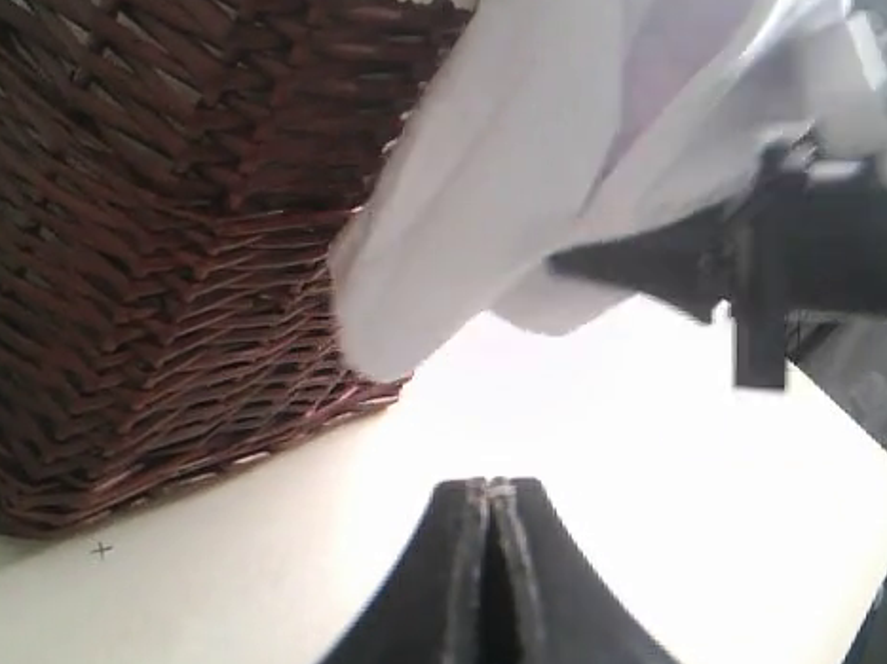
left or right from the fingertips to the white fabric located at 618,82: Right.
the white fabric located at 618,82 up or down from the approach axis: Up.
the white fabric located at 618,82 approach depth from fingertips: 178 mm.
